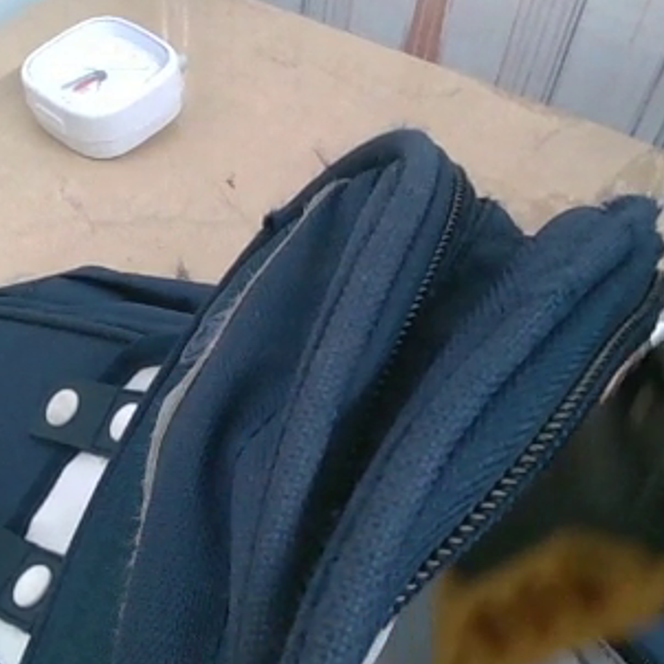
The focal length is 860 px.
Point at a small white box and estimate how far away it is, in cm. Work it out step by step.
Location: (102, 84)
Edge pixels: (43, 127), (171, 42)
Span in pixels = sqrt((171 - 43)^2 + (127 - 42)^2) = 154 px
Physical span ≈ 10.3 cm
Depth = focal length * physical span / span in pixels = 860 * 10.3 / 154 = 57.5 cm
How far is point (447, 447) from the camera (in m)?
0.07
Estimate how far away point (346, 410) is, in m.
0.08
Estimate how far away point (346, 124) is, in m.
0.62
